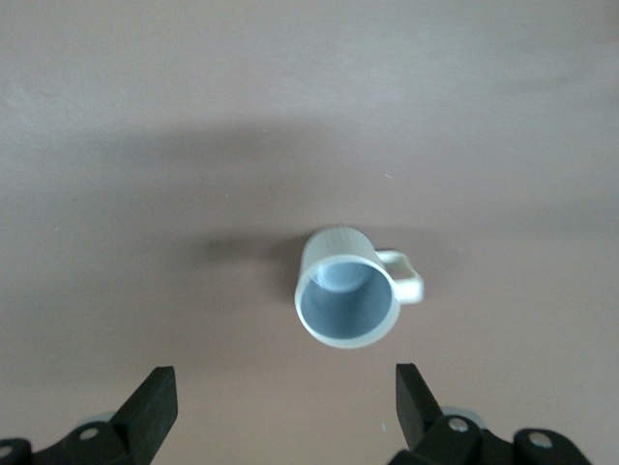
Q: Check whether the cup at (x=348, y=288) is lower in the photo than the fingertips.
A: No.
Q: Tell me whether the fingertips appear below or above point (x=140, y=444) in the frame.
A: Above.
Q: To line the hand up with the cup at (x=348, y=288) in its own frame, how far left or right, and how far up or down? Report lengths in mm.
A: Right: 52 millimetres, down: 26 millimetres.
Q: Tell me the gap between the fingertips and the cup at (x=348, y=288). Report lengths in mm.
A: Approximately 243 millimetres.
